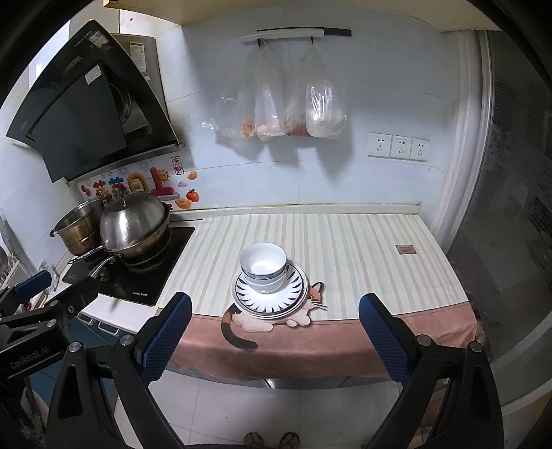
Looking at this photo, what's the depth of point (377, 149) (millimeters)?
670 millimeters
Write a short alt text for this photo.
A robot gripper faces a kitchen counter beside a stove.
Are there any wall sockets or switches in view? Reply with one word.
Yes
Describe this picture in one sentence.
A wide-angle view of a small kitchen shows black gripper parts in front of a cloth-covered counter with white bowls on a patterned plate, metal pans on a black stove at the left, and plastic bags hanging on the wall.
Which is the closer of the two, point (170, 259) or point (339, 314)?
point (339, 314)
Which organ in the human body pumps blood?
The heart
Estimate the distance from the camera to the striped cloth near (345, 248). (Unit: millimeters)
701 millimeters
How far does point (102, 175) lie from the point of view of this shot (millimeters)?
778 millimeters
